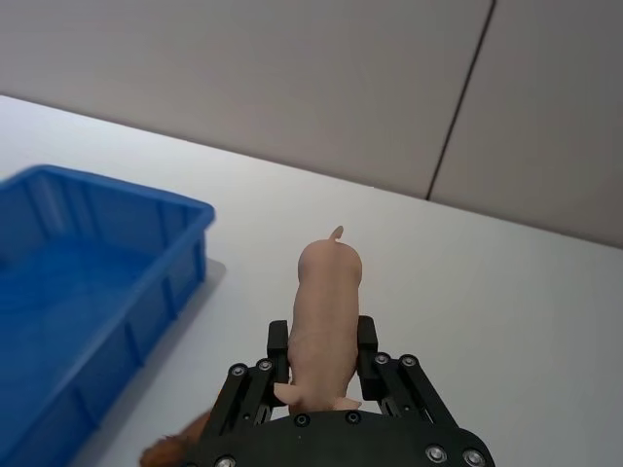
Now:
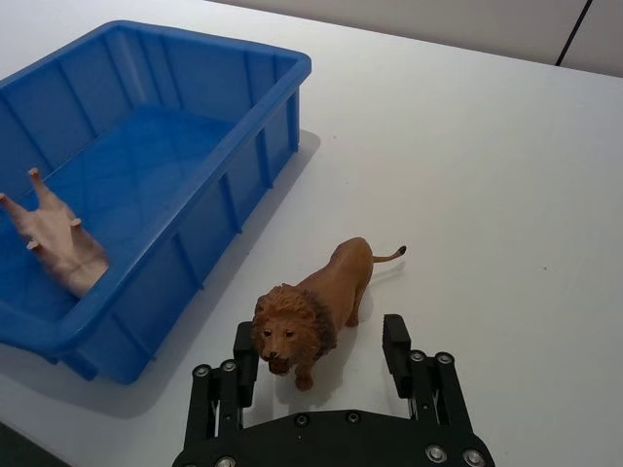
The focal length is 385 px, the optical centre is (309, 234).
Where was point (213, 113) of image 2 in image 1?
[128, 244]
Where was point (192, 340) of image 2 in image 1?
out of view
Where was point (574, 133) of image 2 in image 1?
[436, 260]
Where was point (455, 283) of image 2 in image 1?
hidden
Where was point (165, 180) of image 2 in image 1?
[75, 313]
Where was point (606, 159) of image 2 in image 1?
[459, 282]
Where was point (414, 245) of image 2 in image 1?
hidden
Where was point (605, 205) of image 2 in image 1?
[457, 324]
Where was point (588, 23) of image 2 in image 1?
[442, 171]
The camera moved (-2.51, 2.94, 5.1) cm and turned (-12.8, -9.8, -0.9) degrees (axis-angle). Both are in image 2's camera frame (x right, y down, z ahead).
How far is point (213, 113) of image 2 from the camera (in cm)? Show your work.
Same point in image 1: (128, 244)
Lens distortion: small
With the camera's turn undone = (128, 244) rotated by (12.8, 9.8, 0.9) degrees = (201, 157)
Shift in y = 157 − 113 = 44 px
Pixels from centre = 157 − 234 = -77 px
Depth = (focal length × move down − pixels from centre × move ahead) ÷ shift = (385 × 2.94 − (-77) × 5.1) ÷ 44 = (1131.9 − (-392.7)) ÷ 44 = 1524.6 ÷ 44 = 34.6 cm
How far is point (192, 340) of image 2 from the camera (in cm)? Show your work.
Same point in image 1: out of view, so can't triangulate
Depth by eye ≈ 20.9 cm
